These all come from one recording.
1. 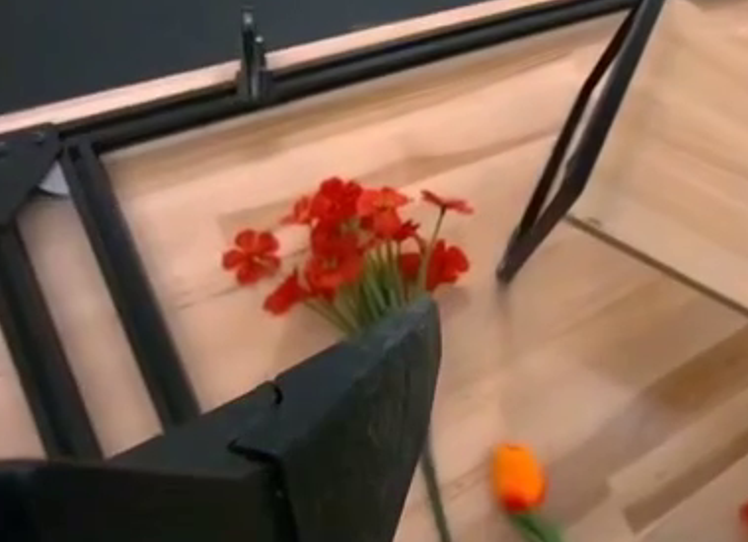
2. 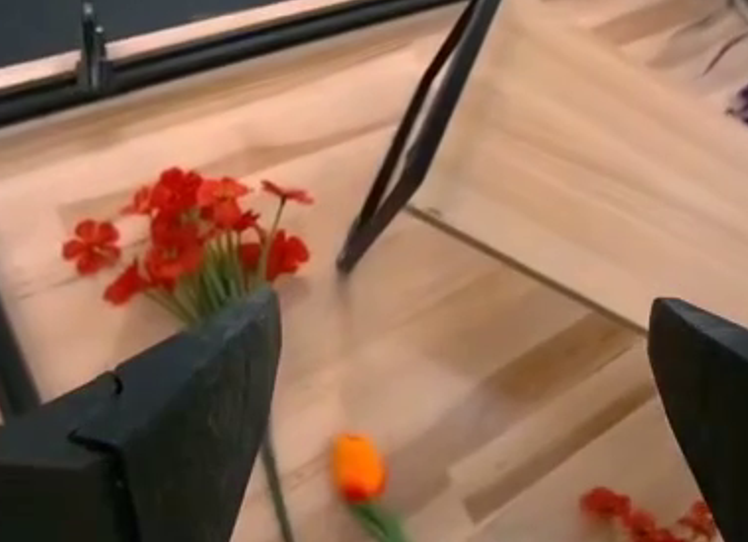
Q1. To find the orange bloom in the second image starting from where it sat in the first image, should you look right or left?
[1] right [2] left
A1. [2] left

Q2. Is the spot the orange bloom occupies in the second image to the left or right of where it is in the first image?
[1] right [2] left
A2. [2] left

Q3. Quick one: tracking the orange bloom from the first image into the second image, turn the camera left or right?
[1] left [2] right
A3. [1] left

